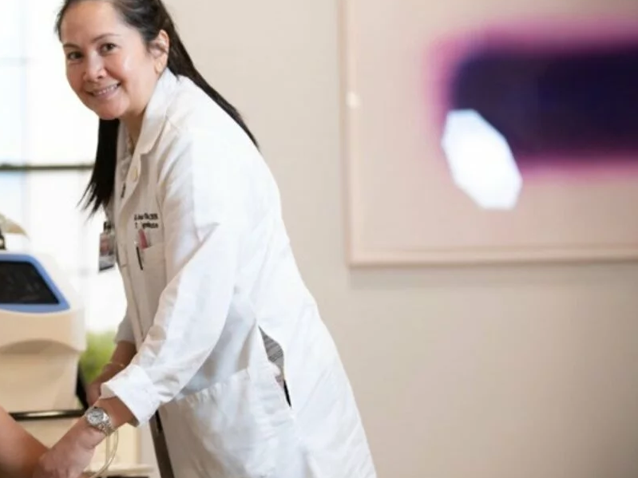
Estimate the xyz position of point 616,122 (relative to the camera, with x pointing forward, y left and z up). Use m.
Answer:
(3.79, -0.79, 0.31)

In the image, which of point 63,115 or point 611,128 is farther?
point 63,115

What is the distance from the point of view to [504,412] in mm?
3756

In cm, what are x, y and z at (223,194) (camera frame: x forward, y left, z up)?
(169, 11, 5)

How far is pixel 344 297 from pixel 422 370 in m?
0.28

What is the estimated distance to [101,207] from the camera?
6.61ft

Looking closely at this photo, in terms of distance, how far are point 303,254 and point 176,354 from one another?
2118 millimetres

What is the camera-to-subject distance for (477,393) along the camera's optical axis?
375cm

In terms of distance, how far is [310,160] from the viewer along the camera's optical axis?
373 cm

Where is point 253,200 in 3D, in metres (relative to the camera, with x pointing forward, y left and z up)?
(1.76, 0.08, 0.05)

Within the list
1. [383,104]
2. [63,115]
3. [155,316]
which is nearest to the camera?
[155,316]

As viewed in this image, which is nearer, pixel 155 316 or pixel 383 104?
pixel 155 316

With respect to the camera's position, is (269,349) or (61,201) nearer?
(269,349)

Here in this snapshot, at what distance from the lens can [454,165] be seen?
3743 millimetres

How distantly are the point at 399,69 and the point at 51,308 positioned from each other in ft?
4.81

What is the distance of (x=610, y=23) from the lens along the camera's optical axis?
12.4ft

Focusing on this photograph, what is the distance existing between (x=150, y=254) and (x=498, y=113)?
2.14 metres

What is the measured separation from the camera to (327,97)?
12.3 feet

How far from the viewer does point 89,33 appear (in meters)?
1.74

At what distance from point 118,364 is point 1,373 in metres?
0.67

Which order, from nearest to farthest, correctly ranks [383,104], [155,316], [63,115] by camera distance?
[155,316]
[383,104]
[63,115]

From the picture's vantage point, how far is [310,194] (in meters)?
3.73

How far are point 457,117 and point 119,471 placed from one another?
1.79m
